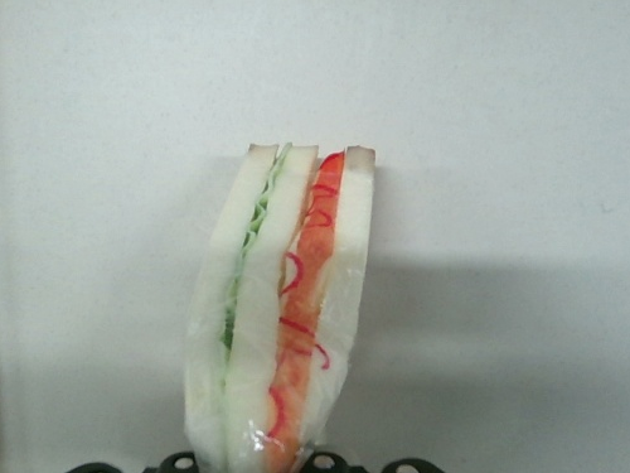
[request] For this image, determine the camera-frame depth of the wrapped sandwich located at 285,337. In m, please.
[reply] Approx. 0.127m
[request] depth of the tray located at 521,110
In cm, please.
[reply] Approx. 20.8cm
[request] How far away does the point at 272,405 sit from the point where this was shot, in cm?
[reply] Approx. 11.4cm
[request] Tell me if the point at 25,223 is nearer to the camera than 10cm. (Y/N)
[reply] N
